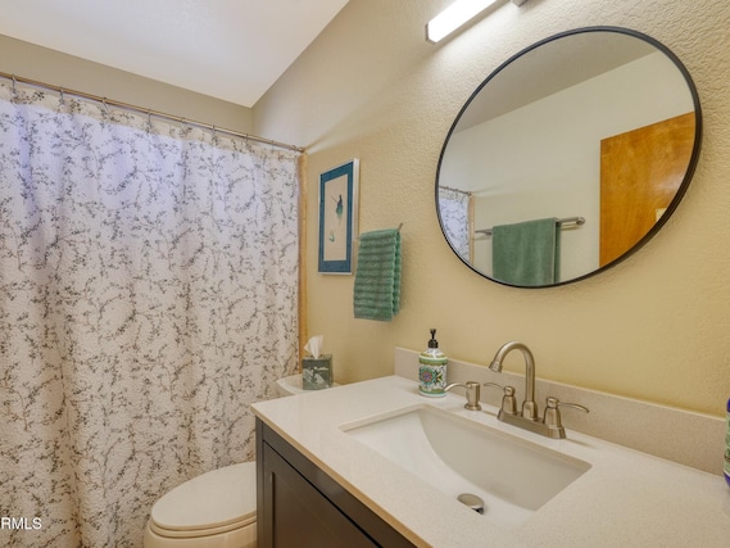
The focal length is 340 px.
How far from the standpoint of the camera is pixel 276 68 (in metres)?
2.05

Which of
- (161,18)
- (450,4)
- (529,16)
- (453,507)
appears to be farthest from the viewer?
(161,18)

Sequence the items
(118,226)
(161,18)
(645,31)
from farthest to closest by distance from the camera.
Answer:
(161,18)
(118,226)
(645,31)

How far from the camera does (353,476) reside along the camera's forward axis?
0.59 meters

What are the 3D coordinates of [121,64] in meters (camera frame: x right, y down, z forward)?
(-1.46, -1.26, 2.04)

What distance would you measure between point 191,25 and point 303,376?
179cm

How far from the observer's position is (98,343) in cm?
131

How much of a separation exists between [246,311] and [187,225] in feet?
1.56

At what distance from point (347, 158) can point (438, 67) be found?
21.8 inches

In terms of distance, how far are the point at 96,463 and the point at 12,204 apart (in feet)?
3.28

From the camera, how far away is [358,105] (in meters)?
1.50

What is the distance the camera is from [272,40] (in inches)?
71.0

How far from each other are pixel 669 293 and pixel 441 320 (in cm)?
57

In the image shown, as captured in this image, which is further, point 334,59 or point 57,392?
point 334,59

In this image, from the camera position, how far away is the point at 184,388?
1.52m

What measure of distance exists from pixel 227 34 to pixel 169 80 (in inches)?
28.1

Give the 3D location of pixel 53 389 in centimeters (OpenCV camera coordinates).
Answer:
(-117, 43, 127)

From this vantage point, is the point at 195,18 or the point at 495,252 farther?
the point at 195,18

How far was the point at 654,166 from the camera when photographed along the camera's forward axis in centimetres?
69

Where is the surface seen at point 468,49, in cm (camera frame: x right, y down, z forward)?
(31, -68, 105)

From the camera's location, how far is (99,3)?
1.55 meters

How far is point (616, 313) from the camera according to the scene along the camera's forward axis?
2.45 feet

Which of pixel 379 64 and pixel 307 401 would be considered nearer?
pixel 307 401
